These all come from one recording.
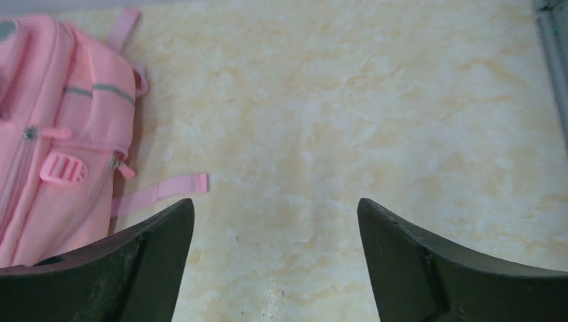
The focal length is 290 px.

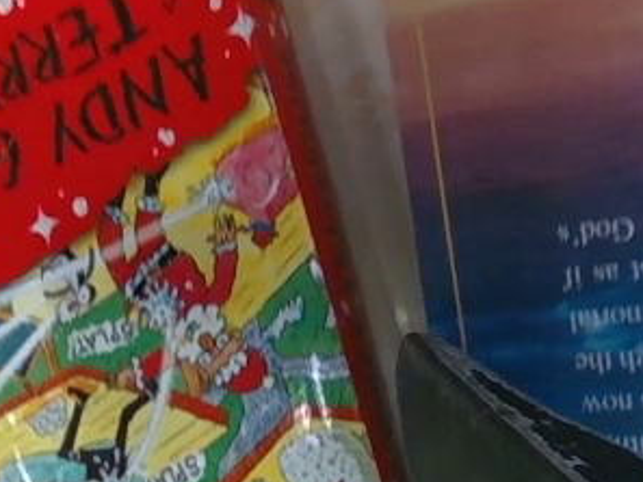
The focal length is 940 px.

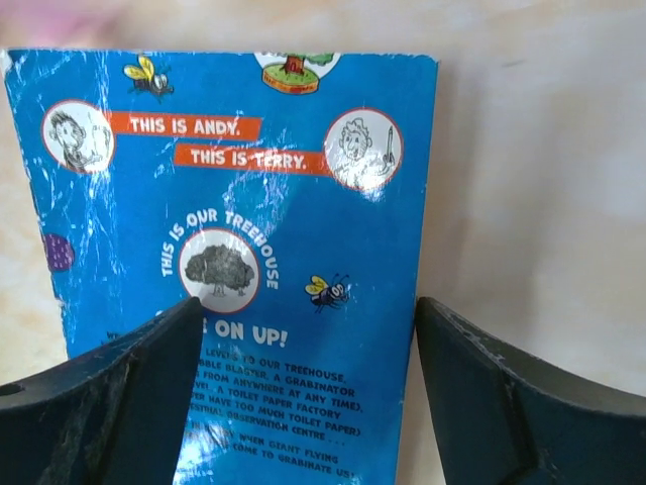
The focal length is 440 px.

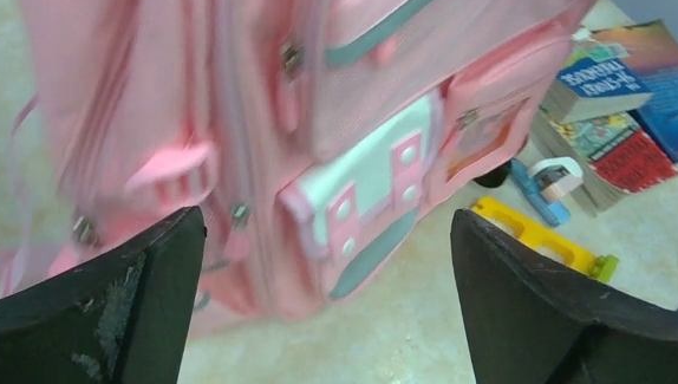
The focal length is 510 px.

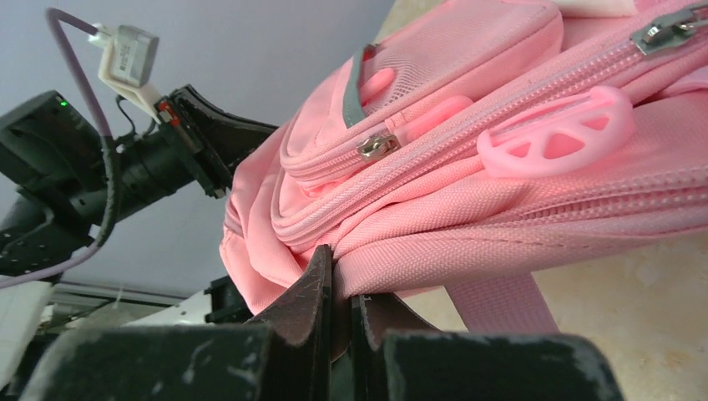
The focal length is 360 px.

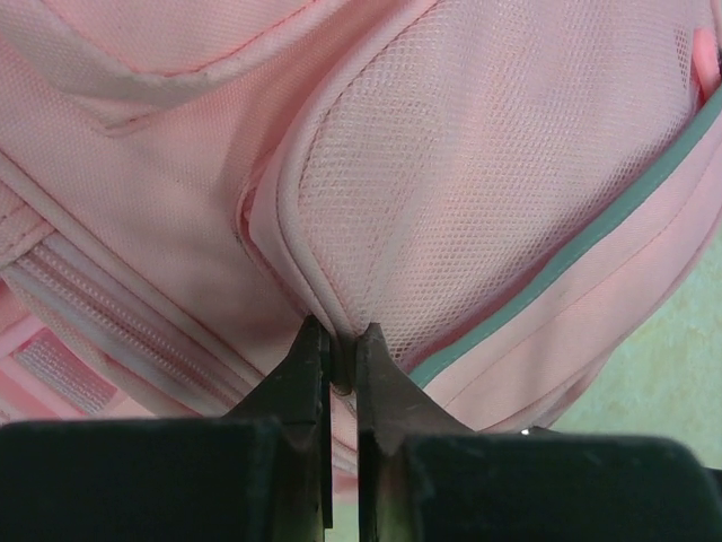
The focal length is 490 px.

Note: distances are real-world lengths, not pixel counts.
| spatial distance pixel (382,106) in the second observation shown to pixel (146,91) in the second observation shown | 4.3 cm |
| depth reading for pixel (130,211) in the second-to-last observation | 33.9 cm |
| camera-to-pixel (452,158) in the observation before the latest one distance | 11.4 cm |
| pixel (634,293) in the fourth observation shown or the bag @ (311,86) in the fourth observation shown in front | The bag @ (311,86) in the fourth observation shown |
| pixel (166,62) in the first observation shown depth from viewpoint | 46.4 cm |
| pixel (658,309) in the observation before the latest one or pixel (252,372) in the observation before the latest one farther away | Pixel (658,309) in the observation before the latest one |
